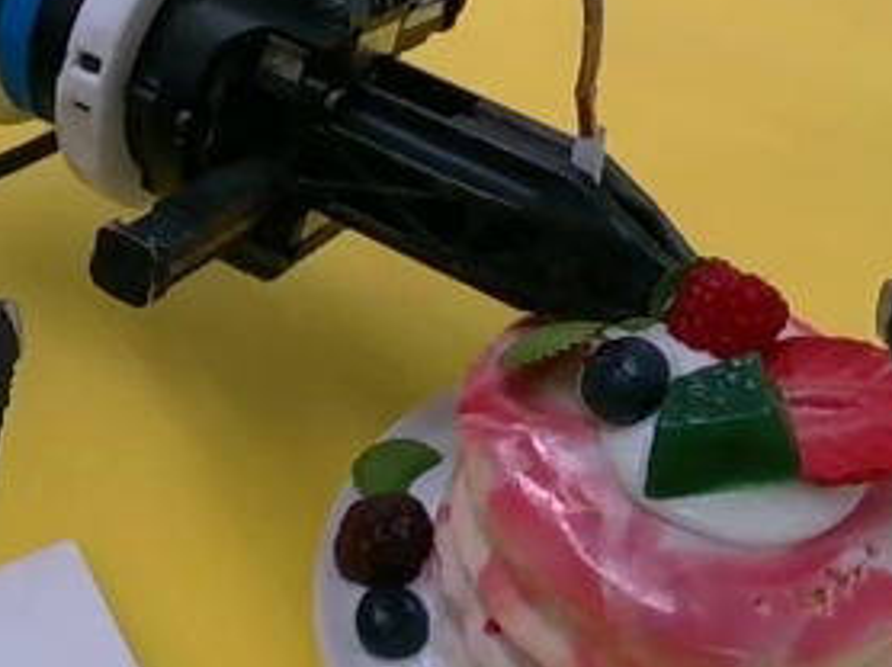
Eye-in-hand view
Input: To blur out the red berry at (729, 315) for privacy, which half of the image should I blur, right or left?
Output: right
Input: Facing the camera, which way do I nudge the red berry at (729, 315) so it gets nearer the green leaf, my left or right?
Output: right
